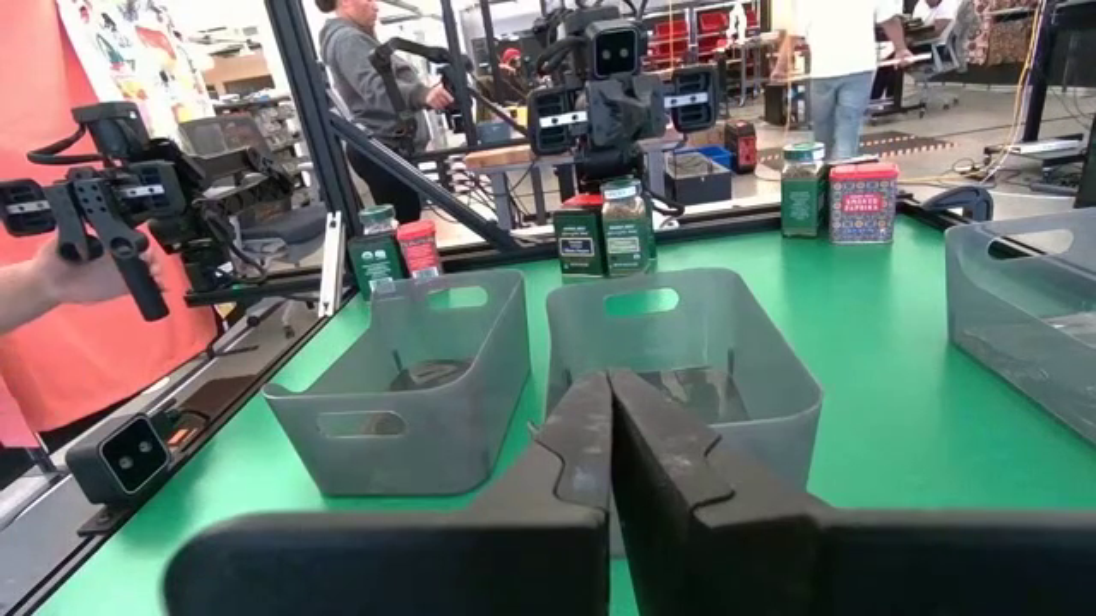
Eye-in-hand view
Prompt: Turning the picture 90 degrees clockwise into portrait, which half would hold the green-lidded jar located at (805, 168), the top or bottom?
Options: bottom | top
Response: bottom

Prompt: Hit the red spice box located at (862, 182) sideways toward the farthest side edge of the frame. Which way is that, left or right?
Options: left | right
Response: left

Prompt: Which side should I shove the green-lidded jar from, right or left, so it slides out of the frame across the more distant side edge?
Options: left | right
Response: right

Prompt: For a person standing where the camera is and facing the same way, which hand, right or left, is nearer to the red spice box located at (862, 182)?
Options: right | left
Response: right

